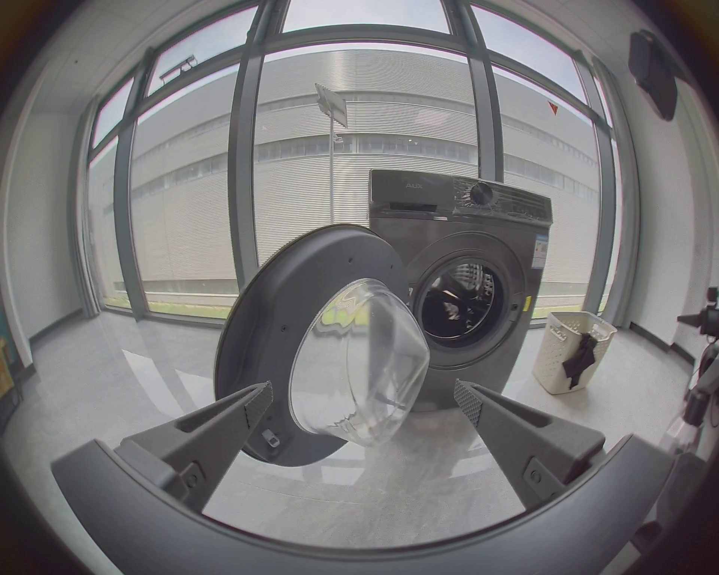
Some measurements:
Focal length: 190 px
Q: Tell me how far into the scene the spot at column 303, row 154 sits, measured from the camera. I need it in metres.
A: Around 1.000 metres.
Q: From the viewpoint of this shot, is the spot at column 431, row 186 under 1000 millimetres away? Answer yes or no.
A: Yes.
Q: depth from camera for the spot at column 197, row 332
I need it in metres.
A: Around 1.206 metres.
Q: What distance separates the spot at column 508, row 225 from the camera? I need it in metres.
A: Around 0.453 metres.
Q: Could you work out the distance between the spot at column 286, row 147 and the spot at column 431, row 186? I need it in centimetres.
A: Around 102.7 centimetres.
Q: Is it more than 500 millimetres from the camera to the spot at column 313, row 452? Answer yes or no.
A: No.
